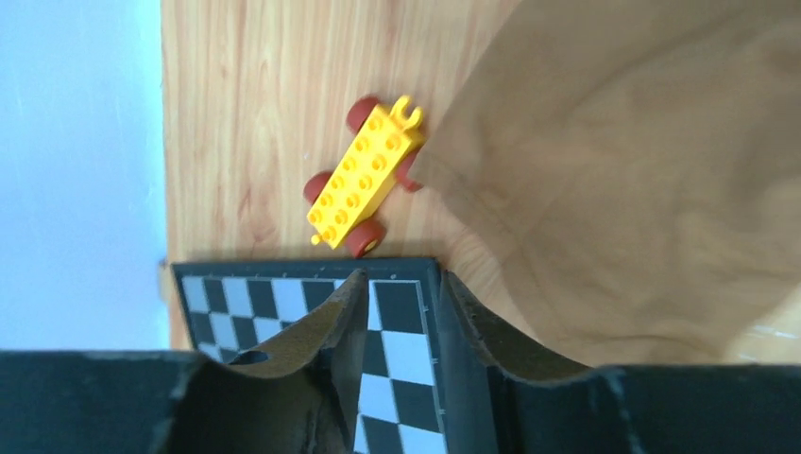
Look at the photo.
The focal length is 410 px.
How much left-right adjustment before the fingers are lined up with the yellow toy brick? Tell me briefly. It comes to 0.038 metres to the left.
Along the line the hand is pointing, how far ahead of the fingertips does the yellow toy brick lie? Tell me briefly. 0.100 metres in the pointing direction.
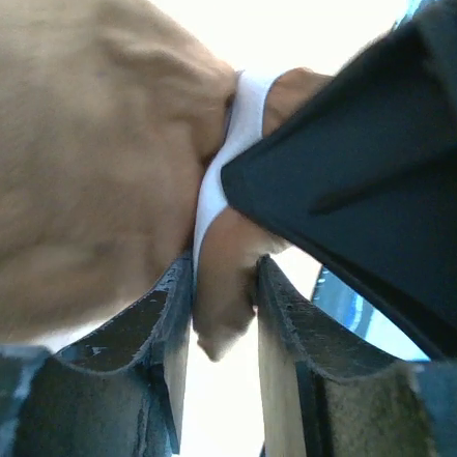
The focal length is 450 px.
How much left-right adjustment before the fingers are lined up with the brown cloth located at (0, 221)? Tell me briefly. It comes to 0.054 metres to the left.
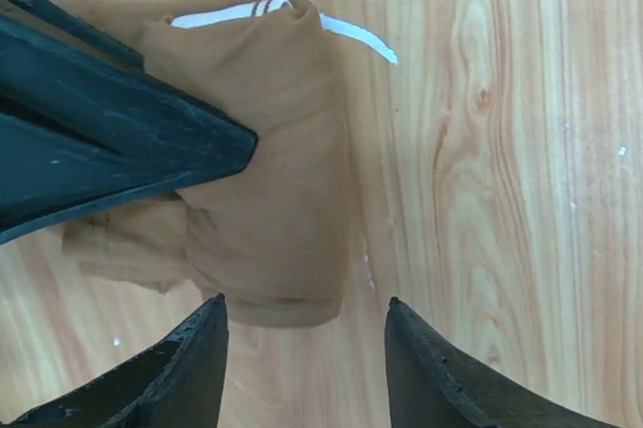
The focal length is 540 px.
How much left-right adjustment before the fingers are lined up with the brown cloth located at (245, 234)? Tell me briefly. It comes to 0.021 metres to the left.
